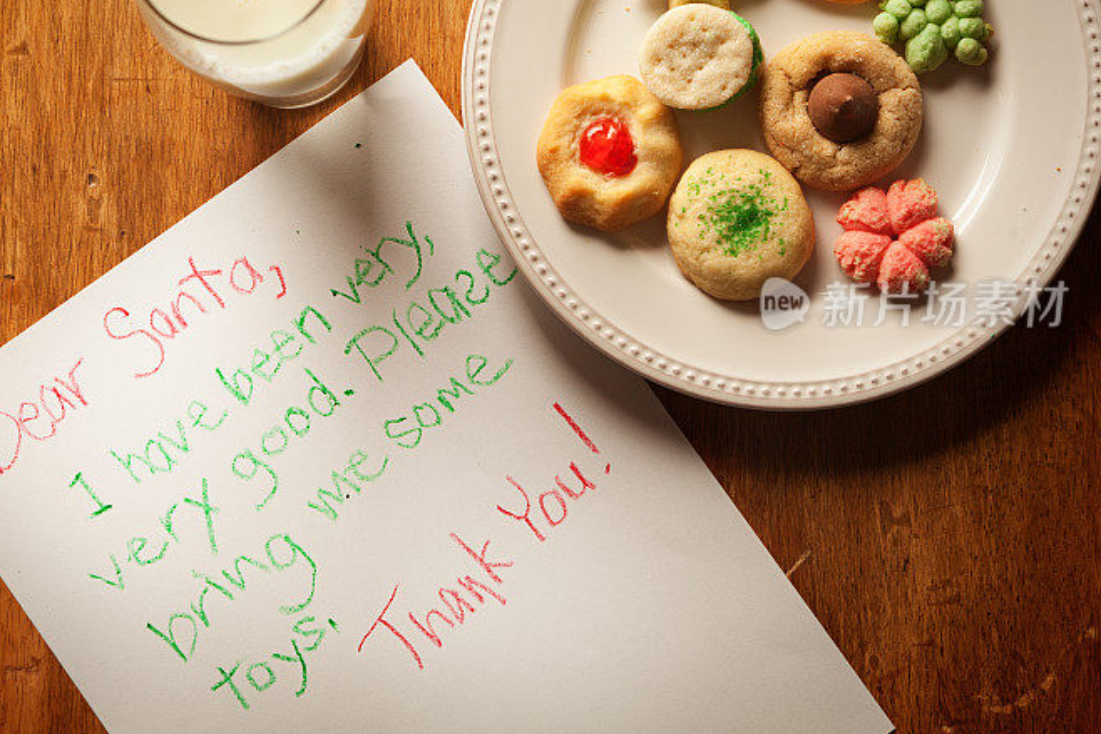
[request] I need the width of the round cookie with green sprinkles at pixel (738, 224). In inches, please.
[reply] 2.0
[request] More than 0.8 inches wide: is that true of the pink flower cookie at pixel (894, 236)? Yes or no?
[reply] Yes.
[request] Grasp planning: width of the cookie with red cherry center at pixel (609, 152)? In inches, please.
[reply] 2.0
